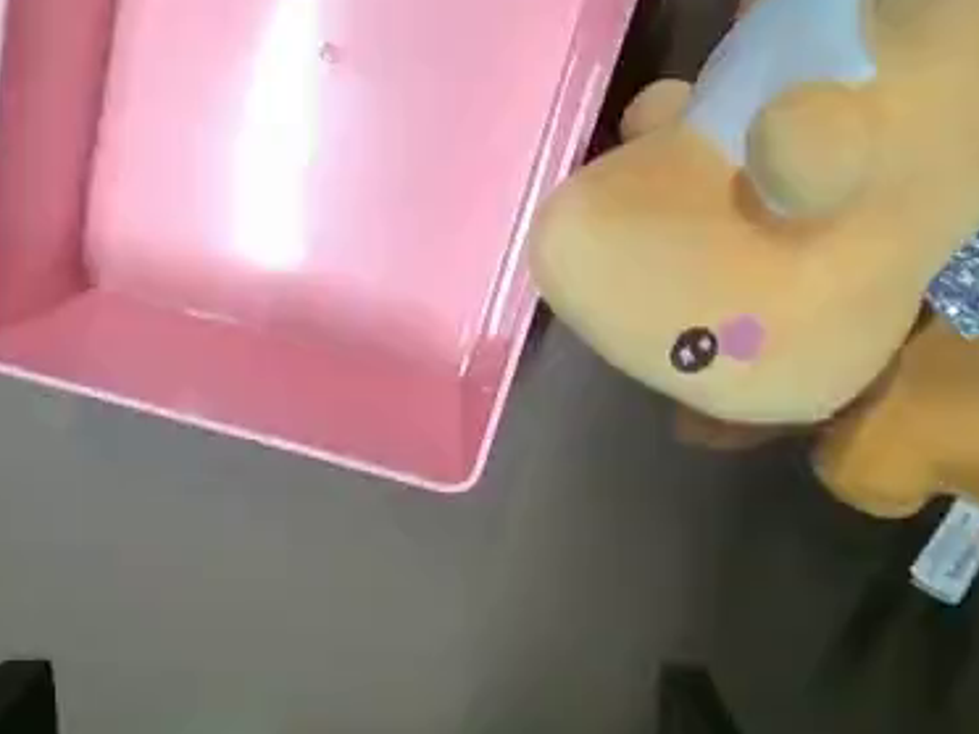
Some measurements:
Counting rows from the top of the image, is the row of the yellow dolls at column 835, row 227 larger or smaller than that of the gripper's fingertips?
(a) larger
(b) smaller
b
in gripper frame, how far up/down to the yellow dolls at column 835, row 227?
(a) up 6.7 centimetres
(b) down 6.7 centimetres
a
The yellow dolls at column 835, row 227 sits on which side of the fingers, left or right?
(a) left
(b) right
b
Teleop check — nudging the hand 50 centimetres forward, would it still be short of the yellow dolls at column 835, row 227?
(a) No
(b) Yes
a
